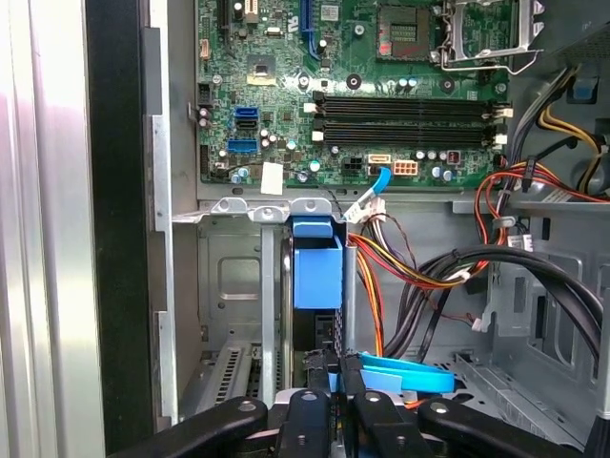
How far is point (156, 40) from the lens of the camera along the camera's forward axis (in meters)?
0.14

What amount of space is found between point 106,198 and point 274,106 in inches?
7.36

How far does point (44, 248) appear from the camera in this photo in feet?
1.04

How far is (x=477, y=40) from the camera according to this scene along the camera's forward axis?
0.984ft

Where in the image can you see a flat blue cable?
(400, 374)

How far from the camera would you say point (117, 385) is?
148 mm

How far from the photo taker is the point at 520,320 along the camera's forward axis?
11.07 inches

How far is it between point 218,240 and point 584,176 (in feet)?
0.97

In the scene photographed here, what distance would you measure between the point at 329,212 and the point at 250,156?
15.5cm

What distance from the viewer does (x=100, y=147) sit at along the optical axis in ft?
0.46

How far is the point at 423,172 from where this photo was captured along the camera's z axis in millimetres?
310

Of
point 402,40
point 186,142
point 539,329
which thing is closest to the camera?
point 186,142

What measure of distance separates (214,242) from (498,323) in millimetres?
233

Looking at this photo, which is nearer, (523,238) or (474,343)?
(523,238)

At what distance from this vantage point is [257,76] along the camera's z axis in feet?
0.97

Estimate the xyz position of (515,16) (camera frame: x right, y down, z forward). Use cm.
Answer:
(16.3, -16.8, 28.9)

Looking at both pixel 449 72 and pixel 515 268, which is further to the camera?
pixel 449 72

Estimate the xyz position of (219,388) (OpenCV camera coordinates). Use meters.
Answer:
(-0.056, 0.102, 0.248)
